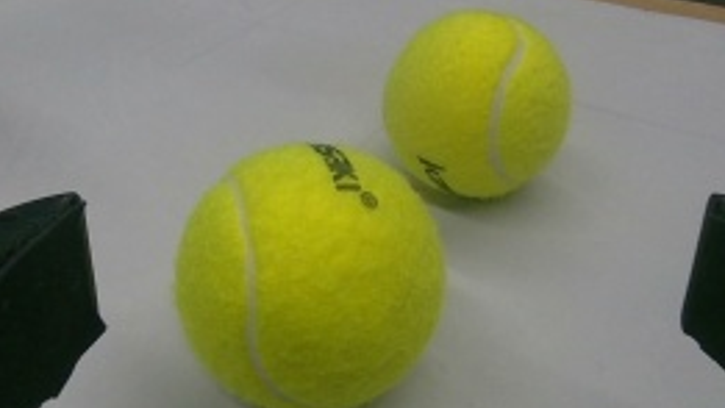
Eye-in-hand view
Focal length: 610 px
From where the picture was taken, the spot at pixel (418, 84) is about 198 millimeters away.
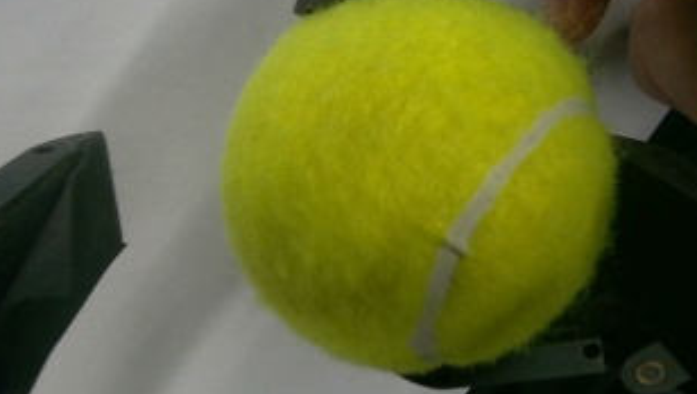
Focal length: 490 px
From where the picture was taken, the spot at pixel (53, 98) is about 135 millimeters away.
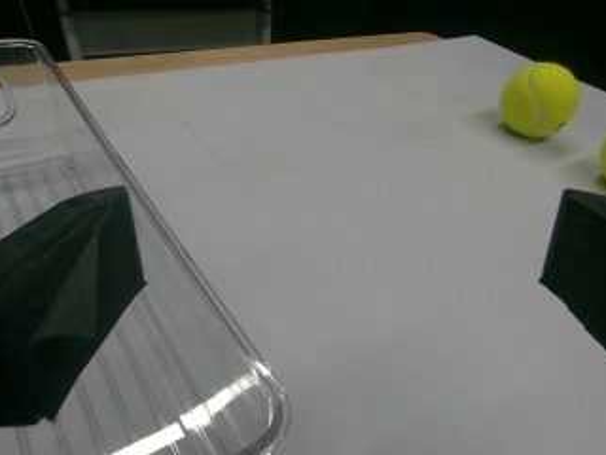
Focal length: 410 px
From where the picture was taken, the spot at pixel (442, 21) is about 944 millimeters away.
